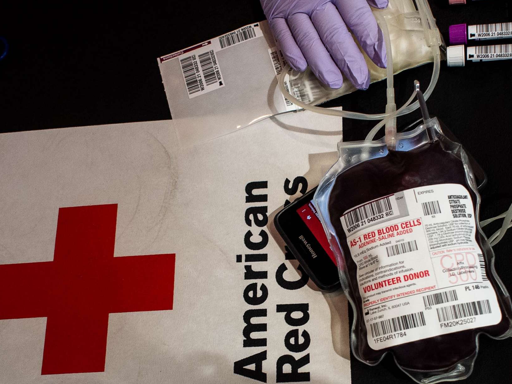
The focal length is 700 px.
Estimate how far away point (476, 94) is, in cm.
54.1
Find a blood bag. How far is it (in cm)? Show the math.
Pixel: (413, 253)
Edge pixels: (381, 141), (449, 380)
Size in pixels = √((449 - 381)² + (380 - 141)²) = 248 px
Real size ≈ 16.4 cm
Depth = focal length × real size / size in pixels = 700 × 16.4 / 248 = 46.3 cm
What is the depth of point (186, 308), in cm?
53.2
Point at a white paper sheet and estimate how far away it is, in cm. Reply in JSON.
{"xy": [147, 347], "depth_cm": 52.9}
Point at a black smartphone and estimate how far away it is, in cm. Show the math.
Pixel: (308, 241)
Edge pixels: (291, 202), (330, 290)
Size in pixels = √((330 - 291)² + (290 - 202)²) = 96 px
Real size ≈ 7.1 cm
Depth = focal length × real size / size in pixels = 700 × 7.1 / 96 = 51.8 cm
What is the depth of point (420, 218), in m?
0.460
